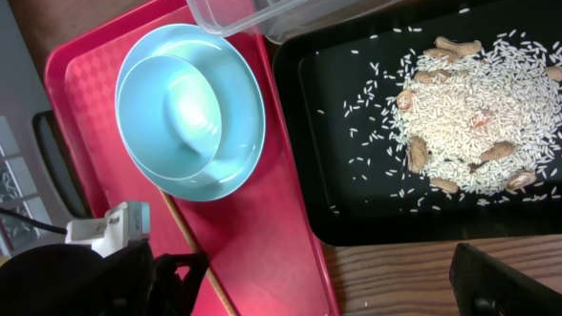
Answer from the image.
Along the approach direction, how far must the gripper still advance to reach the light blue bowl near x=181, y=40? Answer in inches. 10.1
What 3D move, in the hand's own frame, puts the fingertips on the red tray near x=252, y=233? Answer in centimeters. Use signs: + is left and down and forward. [+5.7, +16.7, +20.4]
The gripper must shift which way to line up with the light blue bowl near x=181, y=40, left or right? left
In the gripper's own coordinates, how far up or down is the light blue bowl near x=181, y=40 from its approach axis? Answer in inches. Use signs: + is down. -1.4
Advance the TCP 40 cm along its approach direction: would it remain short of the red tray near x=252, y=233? No
